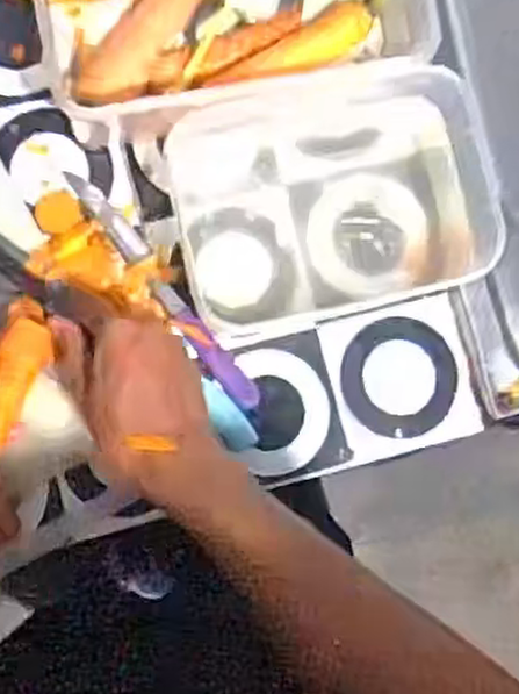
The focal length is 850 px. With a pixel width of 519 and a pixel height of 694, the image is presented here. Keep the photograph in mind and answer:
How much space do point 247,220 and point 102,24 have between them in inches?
6.43

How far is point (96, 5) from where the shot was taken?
1.916 ft

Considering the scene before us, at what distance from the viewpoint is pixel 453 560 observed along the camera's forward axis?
1.475m

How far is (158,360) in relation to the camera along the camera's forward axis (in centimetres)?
50.5

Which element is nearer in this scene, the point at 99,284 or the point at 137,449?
the point at 137,449

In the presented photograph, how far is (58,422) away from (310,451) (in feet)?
0.604

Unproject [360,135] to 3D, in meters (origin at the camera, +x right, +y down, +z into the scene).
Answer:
(0.070, -0.147, 0.619)

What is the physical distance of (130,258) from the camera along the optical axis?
0.582 m

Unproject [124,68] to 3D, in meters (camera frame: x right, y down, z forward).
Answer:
(-0.091, -0.185, 0.583)

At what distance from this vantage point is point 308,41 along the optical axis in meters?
0.572

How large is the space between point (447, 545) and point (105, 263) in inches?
41.91

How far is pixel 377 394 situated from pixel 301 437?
0.066 meters

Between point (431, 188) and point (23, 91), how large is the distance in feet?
0.948

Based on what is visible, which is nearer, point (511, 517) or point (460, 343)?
point (460, 343)

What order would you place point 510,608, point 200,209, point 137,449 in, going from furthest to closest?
1. point 510,608
2. point 200,209
3. point 137,449

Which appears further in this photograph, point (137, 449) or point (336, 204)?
point (336, 204)

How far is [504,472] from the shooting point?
1471 millimetres

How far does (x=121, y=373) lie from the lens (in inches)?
18.83

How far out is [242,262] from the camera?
0.589 m

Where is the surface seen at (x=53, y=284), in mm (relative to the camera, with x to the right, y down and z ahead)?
(-139, -42, 572)

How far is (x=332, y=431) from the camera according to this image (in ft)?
1.963

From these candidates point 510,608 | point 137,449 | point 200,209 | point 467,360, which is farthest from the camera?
point 510,608

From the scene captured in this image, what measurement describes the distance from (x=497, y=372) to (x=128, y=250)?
27.1cm
